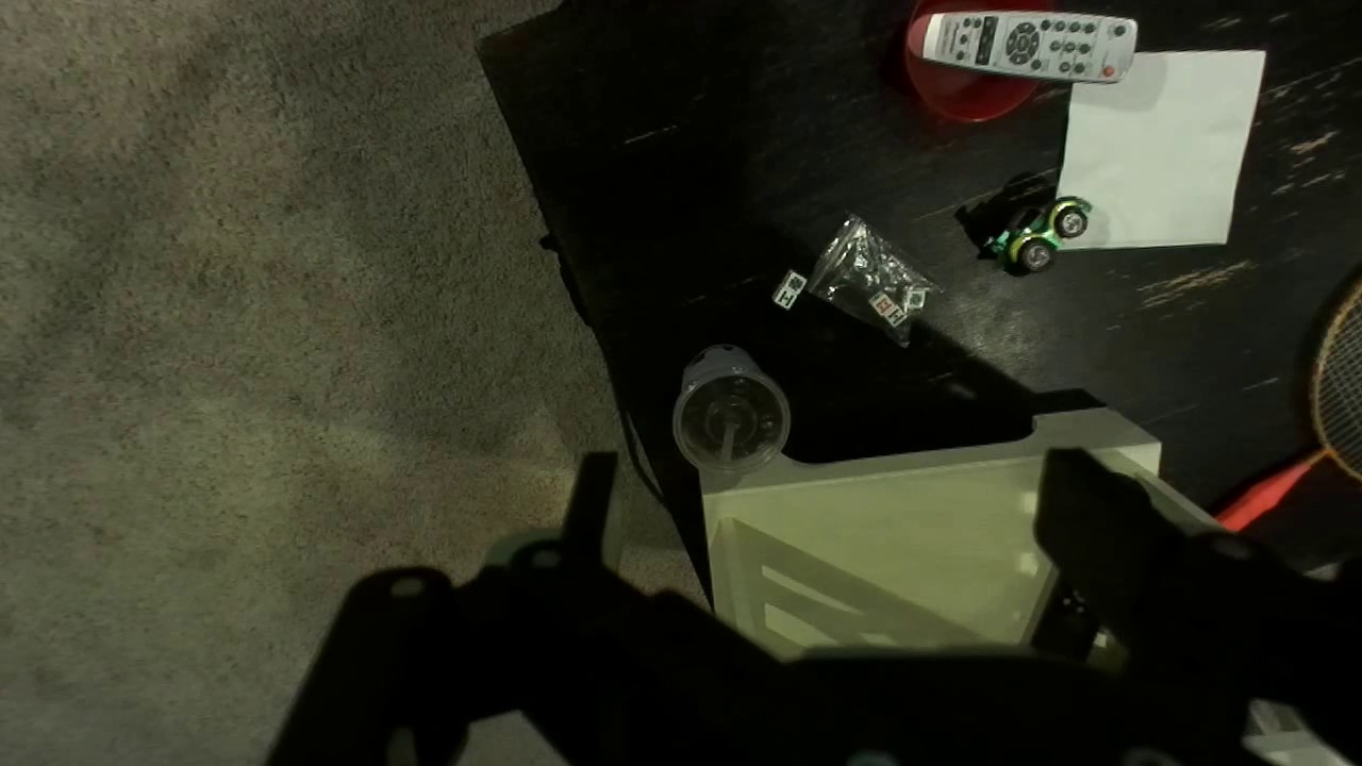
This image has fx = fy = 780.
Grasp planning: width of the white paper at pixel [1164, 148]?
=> 168 mm
